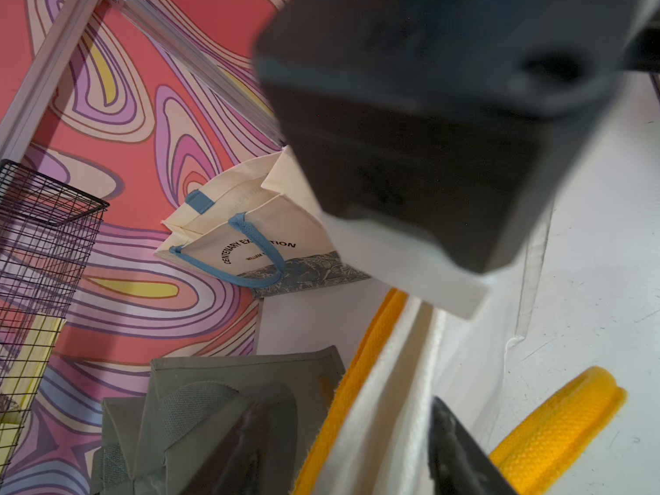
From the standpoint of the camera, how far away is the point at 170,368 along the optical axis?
32.8 centimetres

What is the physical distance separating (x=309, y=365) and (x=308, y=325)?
0.11m

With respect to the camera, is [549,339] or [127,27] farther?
[127,27]

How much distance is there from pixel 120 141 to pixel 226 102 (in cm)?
28.0

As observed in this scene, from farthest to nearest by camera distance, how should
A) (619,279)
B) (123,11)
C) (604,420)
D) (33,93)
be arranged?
(123,11) → (33,93) → (619,279) → (604,420)

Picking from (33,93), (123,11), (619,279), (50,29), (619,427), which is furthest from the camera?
(123,11)

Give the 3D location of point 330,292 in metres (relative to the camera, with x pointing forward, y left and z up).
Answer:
(0.582, -0.004, -0.084)

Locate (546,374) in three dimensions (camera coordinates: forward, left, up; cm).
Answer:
(34.4, -26.5, -14.5)

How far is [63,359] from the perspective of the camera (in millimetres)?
450

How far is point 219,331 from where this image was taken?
25.59 inches

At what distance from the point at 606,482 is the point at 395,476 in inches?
14.87

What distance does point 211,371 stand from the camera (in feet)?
1.17

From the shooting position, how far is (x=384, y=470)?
8.8 cm

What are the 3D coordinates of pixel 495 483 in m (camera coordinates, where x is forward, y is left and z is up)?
(0.058, -0.034, -0.046)

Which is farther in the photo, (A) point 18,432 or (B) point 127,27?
(B) point 127,27

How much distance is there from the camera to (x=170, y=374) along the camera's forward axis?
0.33 metres

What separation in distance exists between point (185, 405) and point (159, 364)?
0.06m

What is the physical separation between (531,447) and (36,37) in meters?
0.74

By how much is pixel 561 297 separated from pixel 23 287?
0.72 m

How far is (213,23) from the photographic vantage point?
23.73 inches

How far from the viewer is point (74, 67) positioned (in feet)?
1.67

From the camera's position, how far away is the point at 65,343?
0.46m
